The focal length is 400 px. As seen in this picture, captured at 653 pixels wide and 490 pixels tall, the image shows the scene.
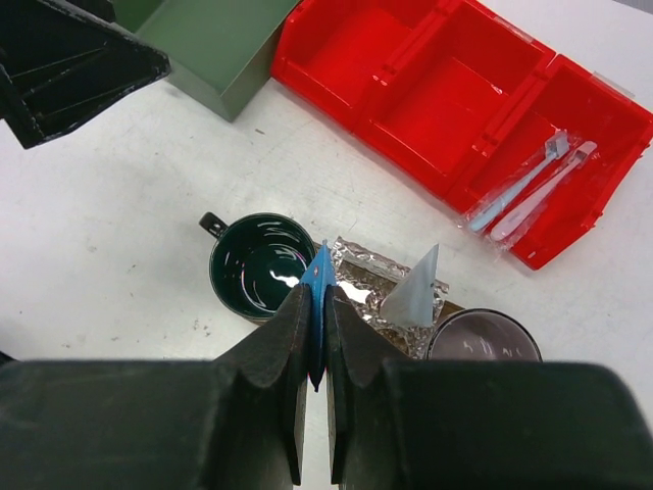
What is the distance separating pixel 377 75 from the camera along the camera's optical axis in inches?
15.63

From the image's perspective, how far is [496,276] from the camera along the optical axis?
1.415ft

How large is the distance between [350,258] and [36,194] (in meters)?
0.388

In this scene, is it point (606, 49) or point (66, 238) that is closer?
point (66, 238)

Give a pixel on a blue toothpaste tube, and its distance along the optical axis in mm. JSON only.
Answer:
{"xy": [320, 268], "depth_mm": 133}

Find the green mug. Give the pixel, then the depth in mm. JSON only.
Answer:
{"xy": [260, 268], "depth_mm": 407}

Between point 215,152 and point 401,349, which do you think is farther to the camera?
point 215,152

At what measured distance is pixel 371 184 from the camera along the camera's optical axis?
457mm

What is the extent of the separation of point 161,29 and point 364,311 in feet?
1.457

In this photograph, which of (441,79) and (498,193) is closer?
(498,193)

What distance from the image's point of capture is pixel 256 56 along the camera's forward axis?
43.2cm

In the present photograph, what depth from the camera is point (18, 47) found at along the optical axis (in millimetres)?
167

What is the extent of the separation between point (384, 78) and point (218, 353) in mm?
328

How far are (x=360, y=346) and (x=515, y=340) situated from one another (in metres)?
0.283

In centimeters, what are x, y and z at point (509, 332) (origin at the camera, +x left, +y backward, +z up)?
(-15.0, -32.3, -7.2)

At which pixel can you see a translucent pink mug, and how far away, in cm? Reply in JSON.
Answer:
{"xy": [479, 337], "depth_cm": 37.5}

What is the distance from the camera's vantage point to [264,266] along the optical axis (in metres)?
0.408

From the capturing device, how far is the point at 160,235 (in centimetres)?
45.0

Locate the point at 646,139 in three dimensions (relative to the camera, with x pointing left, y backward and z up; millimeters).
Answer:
(-306, -377, 99)

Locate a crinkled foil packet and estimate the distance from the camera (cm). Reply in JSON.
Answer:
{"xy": [380, 296], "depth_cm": 32.4}

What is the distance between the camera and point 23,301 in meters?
0.438
